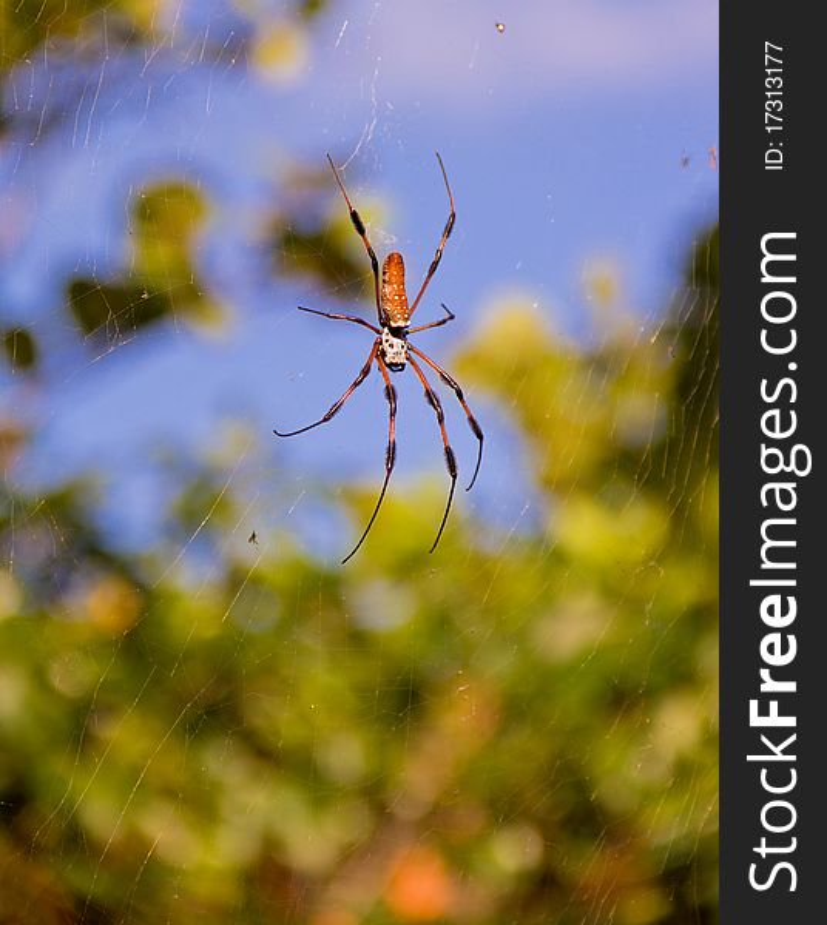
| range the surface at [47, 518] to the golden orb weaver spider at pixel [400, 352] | 0.126 m |
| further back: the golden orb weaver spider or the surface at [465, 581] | The golden orb weaver spider |
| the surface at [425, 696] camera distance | 0.397 m |
